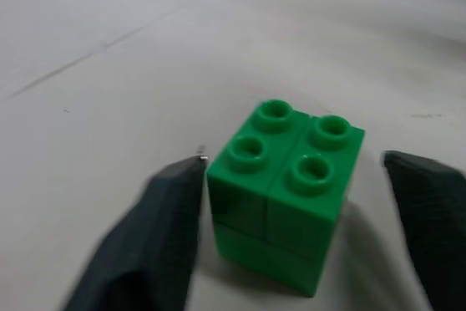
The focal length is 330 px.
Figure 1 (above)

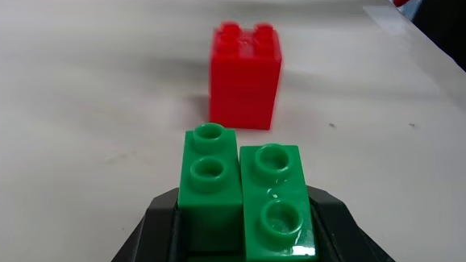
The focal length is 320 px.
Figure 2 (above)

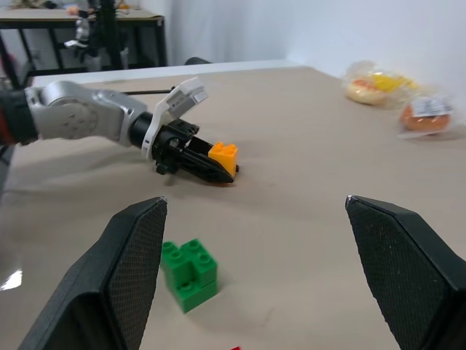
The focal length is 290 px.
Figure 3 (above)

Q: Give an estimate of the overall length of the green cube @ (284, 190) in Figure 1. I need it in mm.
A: close to 50 millimeters
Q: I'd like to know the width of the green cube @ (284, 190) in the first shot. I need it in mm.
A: Maybe 35 millimeters.
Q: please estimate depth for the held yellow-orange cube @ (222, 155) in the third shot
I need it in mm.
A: 348 millimeters or so.
